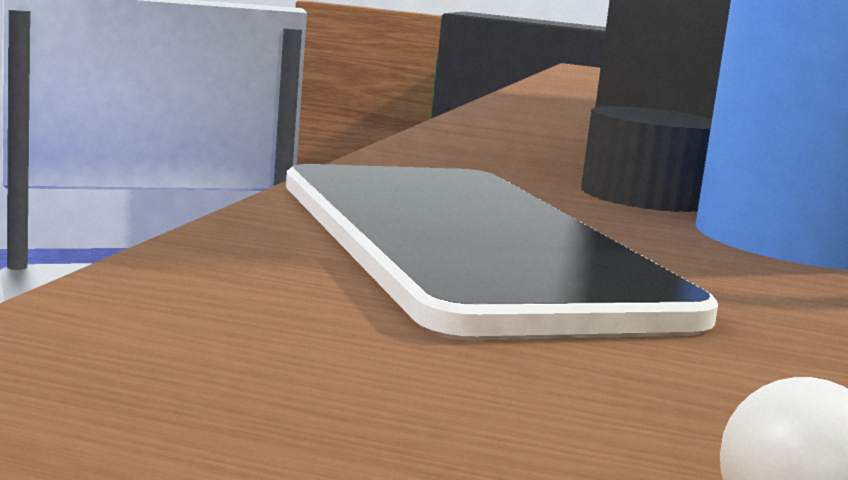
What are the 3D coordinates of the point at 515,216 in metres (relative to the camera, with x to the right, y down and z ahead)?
(0.027, -0.007, 0.333)

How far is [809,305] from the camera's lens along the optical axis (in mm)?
300

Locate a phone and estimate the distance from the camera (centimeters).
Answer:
(493, 257), 28.5 centimeters

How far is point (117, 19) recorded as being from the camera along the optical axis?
1.57 m

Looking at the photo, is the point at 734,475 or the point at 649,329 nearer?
the point at 734,475

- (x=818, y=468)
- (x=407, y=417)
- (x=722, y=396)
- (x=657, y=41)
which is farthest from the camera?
(x=657, y=41)

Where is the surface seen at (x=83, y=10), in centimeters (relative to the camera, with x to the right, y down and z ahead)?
(-46.7, -31.5, 155.3)

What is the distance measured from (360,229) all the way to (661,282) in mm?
79

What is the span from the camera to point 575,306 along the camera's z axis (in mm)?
252

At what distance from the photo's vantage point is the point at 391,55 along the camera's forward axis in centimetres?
277.3

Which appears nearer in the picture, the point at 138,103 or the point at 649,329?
the point at 649,329

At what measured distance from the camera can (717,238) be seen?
36.5 centimetres

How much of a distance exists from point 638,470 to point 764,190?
0.18 m

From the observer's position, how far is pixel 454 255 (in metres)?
0.28

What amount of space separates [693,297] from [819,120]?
0.10 metres

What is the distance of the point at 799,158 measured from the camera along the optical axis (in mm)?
340

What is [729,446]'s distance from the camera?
0.17 meters

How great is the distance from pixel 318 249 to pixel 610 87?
0.26 meters
